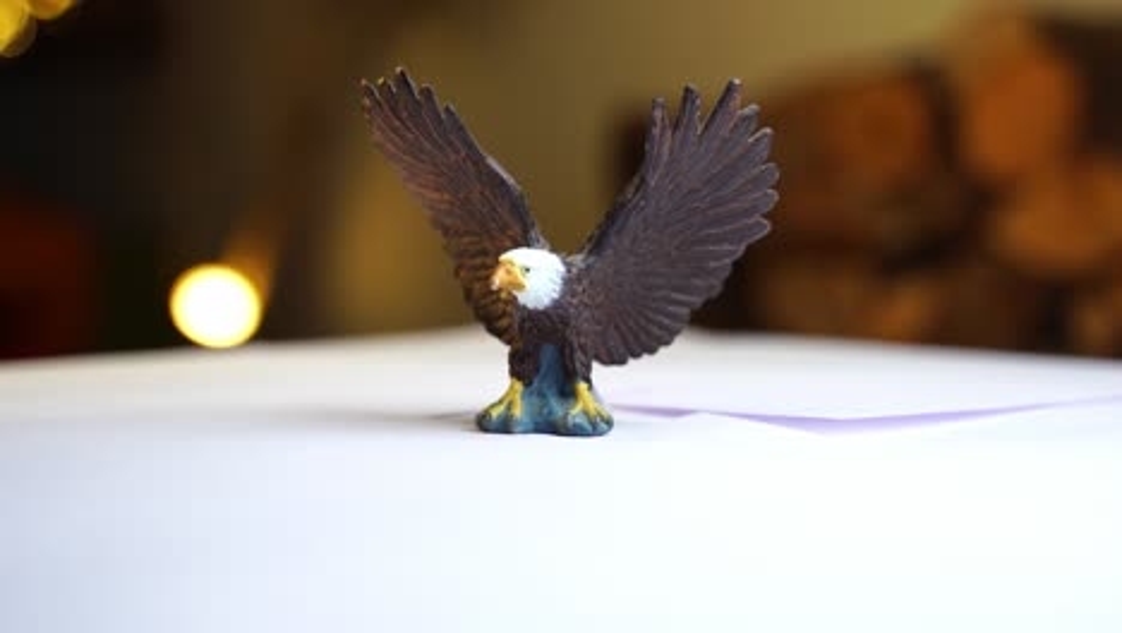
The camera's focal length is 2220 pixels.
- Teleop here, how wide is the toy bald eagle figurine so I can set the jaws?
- 6.9cm.
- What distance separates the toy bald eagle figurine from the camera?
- 45.4cm.
